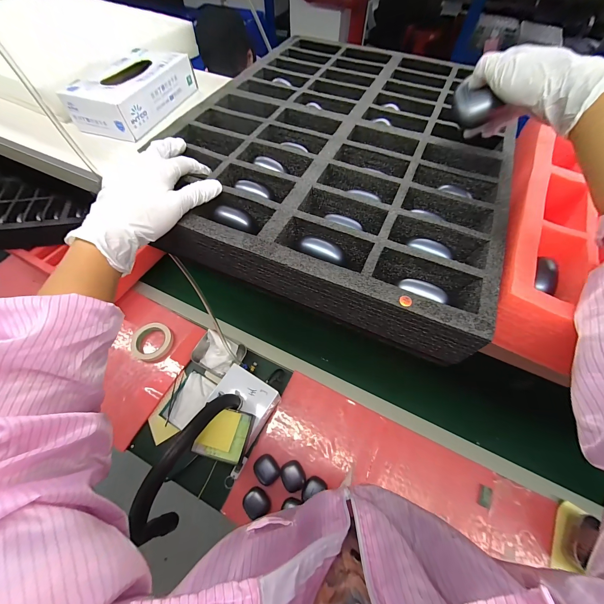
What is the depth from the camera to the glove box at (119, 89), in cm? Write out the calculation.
Edges: (78, 128), (186, 54)
Actual size across the view ≈ 25.6 cm
Apparent size = √((186 - 78)² + (128 - 54)²) = 131 px
Focal length ≈ 260 px
Depth = focal length × actual size / apparent size = 260 × 25.6 / 131 = 50.8 cm
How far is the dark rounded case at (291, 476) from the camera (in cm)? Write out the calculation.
Edges: (293, 460), (293, 493)
Actual size across the view ≈ 7.5 cm
Apparent size = 493 - 460 = 33 px
Depth = focal length × actual size / apparent size = 260 × 7.5 / 33 = 59.1 cm
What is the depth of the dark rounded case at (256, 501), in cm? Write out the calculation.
Edges: (250, 489), (264, 516)
Actual size across the view ≈ 6.6 cm
Apparent size = √((264 - 250)² + (516 - 489)²) = 30 px
Depth = focal length × actual size / apparent size = 260 × 6.6 / 30 = 57.2 cm
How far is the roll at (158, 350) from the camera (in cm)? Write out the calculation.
Edges: (130, 342), (173, 342)
Actual size across the view ≈ 12.4 cm
Apparent size = 173 - 130 = 43 px
Depth = focal length × actual size / apparent size = 260 × 12.4 / 43 = 75.0 cm
